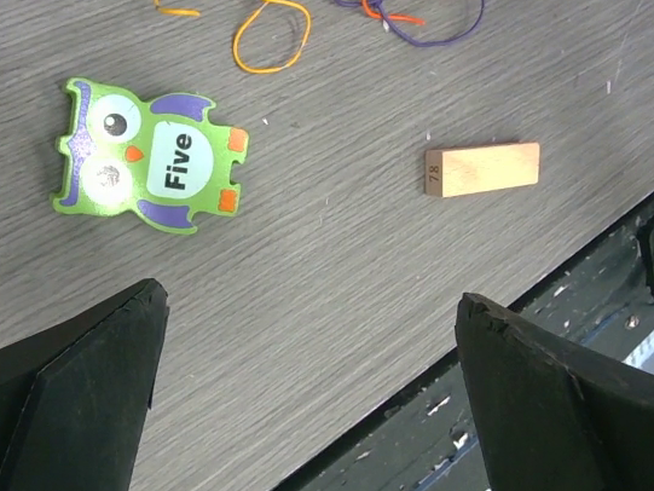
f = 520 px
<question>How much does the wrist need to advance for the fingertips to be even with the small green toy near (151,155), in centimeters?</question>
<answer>6.8</answer>
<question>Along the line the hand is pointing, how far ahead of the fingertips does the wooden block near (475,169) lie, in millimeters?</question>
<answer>128</answer>
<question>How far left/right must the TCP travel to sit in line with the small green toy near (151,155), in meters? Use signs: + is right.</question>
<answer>-0.060</answer>
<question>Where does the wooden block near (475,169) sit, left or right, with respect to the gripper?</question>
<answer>right</answer>
